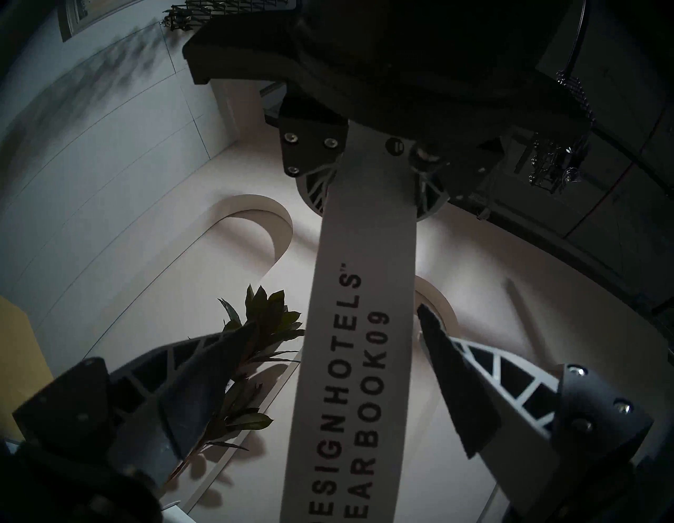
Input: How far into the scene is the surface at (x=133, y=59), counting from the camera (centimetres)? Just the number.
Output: 124.9
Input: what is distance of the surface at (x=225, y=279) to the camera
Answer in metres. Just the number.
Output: 1.875
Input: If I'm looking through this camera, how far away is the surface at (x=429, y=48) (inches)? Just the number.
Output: 2.4
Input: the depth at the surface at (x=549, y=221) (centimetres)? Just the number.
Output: 332.3
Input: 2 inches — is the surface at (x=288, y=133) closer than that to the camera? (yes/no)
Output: no
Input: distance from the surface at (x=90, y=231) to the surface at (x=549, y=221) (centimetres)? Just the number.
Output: 521.7
